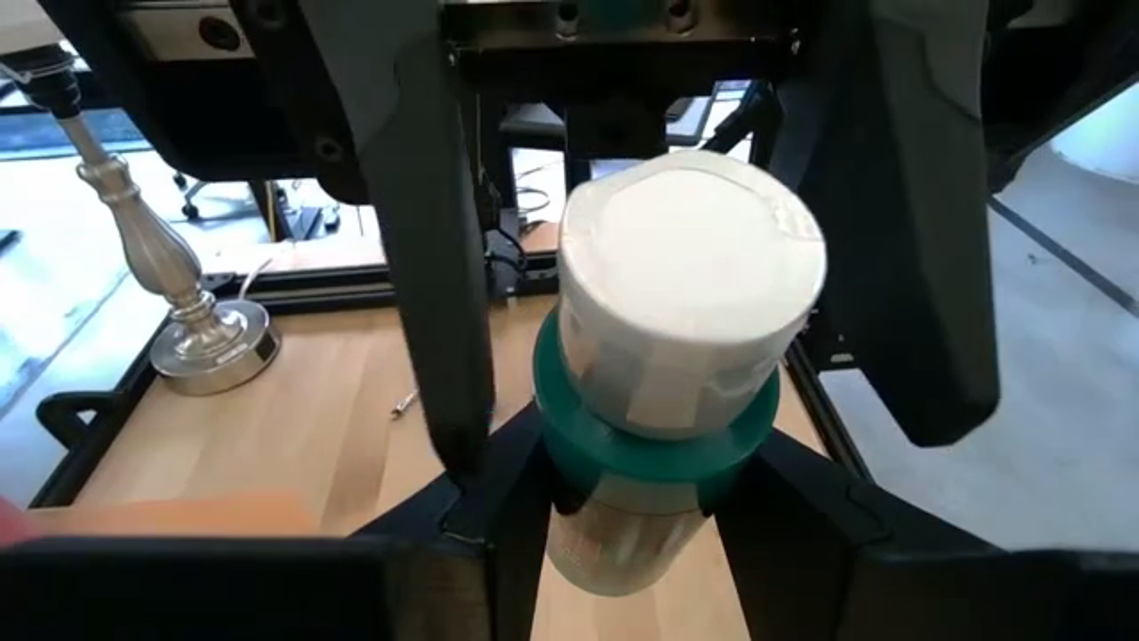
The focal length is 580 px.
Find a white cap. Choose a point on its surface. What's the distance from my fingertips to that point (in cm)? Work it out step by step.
Where the fingertips would meet: at (628, 427), depth ≈ 11.0 cm
White cap: at (694, 250), depth ≈ 5.8 cm
Ahead = object depth - fingertip depth = 5.8 - 11.0 = -5.2 cm
Right of the fingertips ≈ 0.2 cm
Down from the fingertips ≈ -2.7 cm
Distance = √(ahead² + right² + down²) = √((-5.2)² + 0.2² + (-2.7)²) = 5.9 cm
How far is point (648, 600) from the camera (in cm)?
44.8
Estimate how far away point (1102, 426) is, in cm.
158.4
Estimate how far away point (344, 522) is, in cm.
51.0
